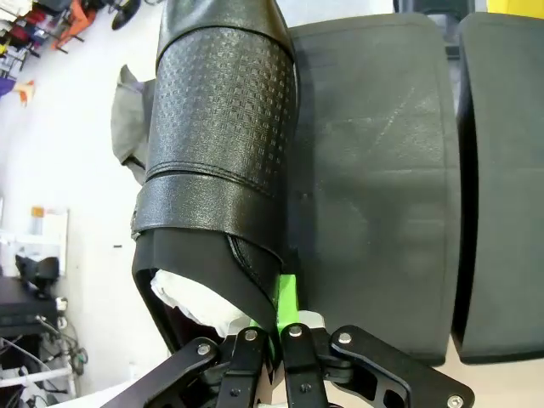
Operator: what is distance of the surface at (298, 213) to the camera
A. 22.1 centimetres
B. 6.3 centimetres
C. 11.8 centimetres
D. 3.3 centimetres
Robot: A
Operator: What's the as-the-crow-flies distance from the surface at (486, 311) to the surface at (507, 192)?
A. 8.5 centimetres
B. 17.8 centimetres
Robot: A
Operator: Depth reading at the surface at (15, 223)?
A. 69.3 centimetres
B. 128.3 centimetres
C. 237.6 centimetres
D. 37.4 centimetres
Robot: C
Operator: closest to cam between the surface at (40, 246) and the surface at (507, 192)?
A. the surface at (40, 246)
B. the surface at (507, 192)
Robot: B
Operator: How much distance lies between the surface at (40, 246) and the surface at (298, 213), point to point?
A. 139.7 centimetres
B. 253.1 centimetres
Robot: B
